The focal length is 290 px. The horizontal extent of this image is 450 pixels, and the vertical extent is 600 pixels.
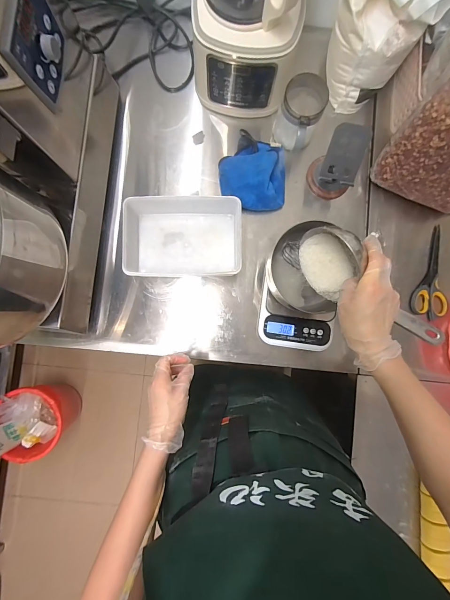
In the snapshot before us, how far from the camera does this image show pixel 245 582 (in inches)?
8.11

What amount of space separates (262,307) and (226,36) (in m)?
0.468

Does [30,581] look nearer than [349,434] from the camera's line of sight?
No

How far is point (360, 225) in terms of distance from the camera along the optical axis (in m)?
0.609

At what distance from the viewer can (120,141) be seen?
0.607 m

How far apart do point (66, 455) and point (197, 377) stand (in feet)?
3.477

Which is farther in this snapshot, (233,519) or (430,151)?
(430,151)

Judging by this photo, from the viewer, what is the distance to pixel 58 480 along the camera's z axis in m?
1.317

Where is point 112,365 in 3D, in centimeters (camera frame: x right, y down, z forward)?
(-50.7, 29.3, 129.6)

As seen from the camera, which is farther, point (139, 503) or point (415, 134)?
point (415, 134)

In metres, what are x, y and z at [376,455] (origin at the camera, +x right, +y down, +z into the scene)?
(0.309, 0.317, 0.588)

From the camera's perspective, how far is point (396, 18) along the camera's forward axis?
0.497 m

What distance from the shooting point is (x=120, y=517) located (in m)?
0.363

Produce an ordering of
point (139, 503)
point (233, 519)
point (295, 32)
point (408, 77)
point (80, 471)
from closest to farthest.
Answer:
point (233, 519) → point (139, 503) → point (295, 32) → point (408, 77) → point (80, 471)

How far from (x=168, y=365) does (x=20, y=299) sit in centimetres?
22.6

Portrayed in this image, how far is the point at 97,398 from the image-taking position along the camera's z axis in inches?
52.07

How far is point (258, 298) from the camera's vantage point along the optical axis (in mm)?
604

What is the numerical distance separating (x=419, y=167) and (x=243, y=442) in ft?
1.870

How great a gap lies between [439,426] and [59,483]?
1573 millimetres

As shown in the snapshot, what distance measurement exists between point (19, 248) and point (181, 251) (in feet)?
1.004

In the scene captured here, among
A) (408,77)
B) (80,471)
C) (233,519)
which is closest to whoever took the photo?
(233,519)

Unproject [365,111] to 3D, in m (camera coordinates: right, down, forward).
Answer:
(0.307, -0.414, 0.630)

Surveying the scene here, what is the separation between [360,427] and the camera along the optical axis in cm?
59.3
